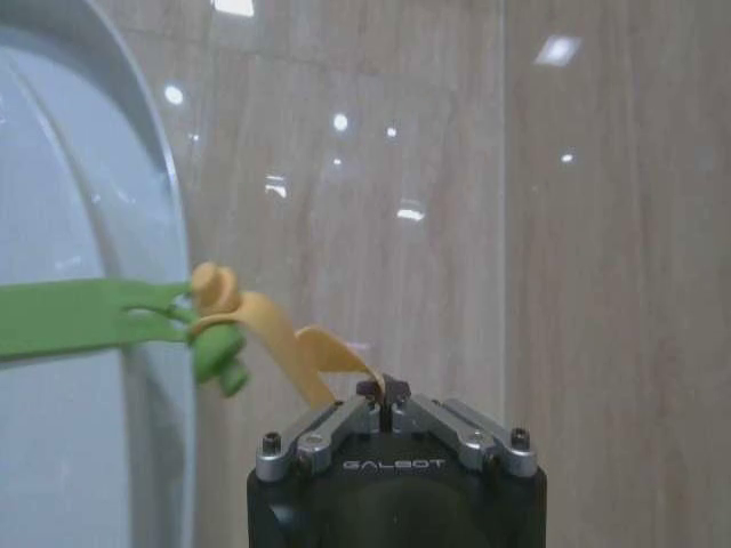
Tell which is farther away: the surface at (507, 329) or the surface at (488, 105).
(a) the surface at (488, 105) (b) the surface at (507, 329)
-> a
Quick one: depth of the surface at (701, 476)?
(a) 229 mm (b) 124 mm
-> a
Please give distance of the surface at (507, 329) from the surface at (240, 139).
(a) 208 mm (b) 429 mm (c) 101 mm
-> b
